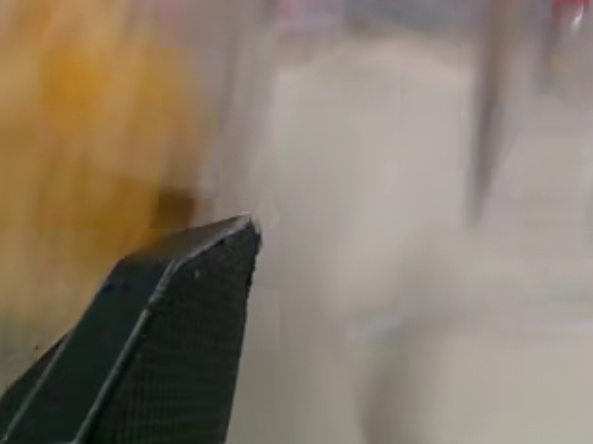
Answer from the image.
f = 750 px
How far would I have to move to get from the point at (x=306, y=0) to the point at (x=148, y=412) in a straight line? Give it in millimetres. -> 376 mm
Is the point at (x=376, y=346) set back farther from the camera than the point at (x=321, y=8)? -> no
Work out how far the point at (x=306, y=0) is from the camera's viewpoint. Give it in millimetres. -> 417 mm
distance camera the point at (x=148, y=412)
Give it in millimetres. -> 69 mm
Work out whether the point at (x=197, y=403) or the point at (x=397, y=361) is the more distant one. -> the point at (x=397, y=361)
Under 76 mm from the camera, the point at (x=57, y=439)? -> yes
For the log: distance between the point at (x=321, y=8) and the point at (x=197, y=403)? Give it in millimetres. -> 365 mm
In the actual world, the point at (x=57, y=439) is how far from the point at (x=376, y=346)? Give it in millimetres. -> 212 mm
